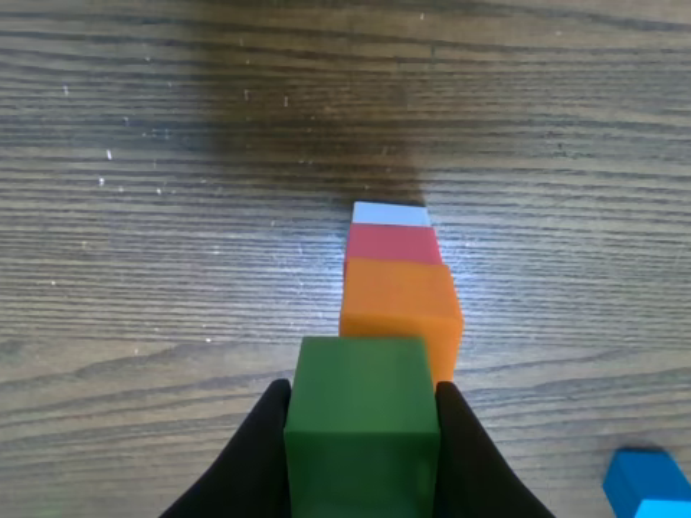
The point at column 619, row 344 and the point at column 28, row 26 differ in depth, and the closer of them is the point at column 28, row 26.
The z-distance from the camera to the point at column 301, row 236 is 6.9 inches.
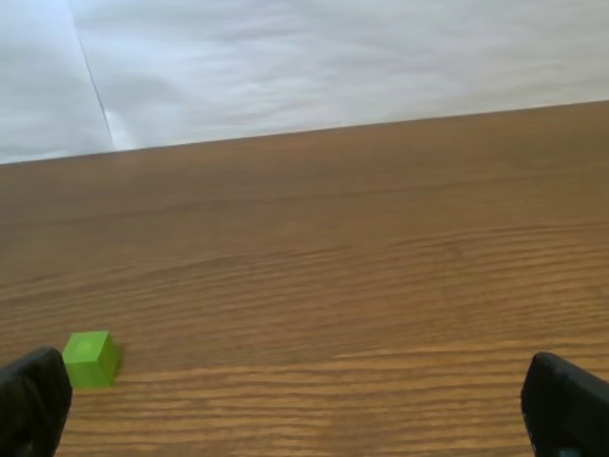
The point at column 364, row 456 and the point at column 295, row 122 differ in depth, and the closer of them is the point at column 364, row 456.
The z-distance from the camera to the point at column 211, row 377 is 12.0 inches.
